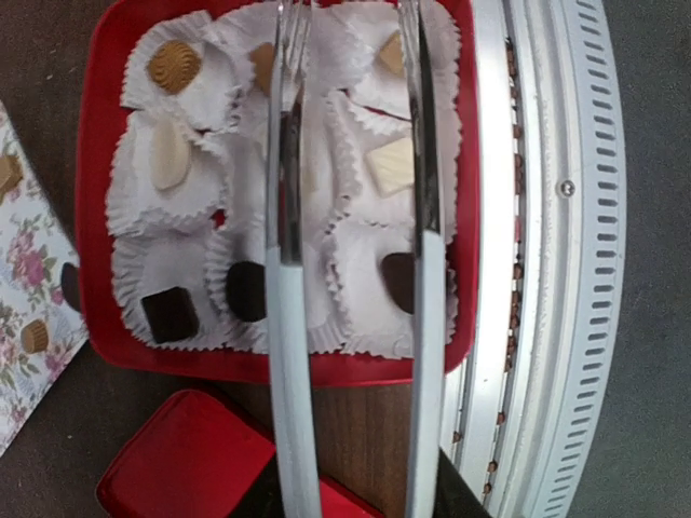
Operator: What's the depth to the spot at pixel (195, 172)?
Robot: Roughly 169 mm from the viewpoint.
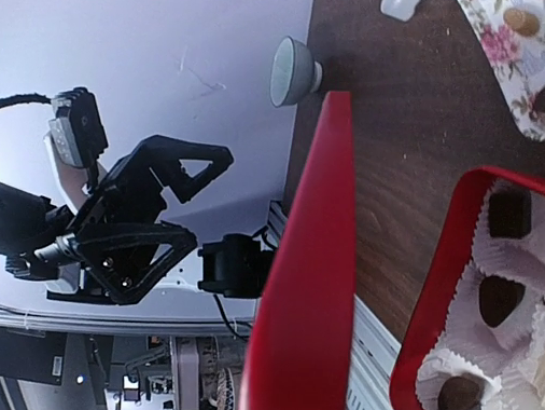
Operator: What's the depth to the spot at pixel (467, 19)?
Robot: Roughly 250 mm from the viewpoint.
